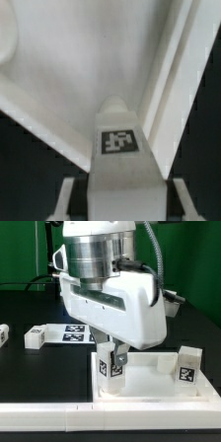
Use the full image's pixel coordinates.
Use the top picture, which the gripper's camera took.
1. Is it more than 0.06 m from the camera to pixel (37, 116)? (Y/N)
Y
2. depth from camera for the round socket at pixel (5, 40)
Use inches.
5 in
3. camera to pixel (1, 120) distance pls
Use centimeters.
15 cm
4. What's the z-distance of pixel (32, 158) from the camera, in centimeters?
16 cm
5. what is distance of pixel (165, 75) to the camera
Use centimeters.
13 cm
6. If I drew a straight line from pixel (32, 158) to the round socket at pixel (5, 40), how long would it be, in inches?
3 in
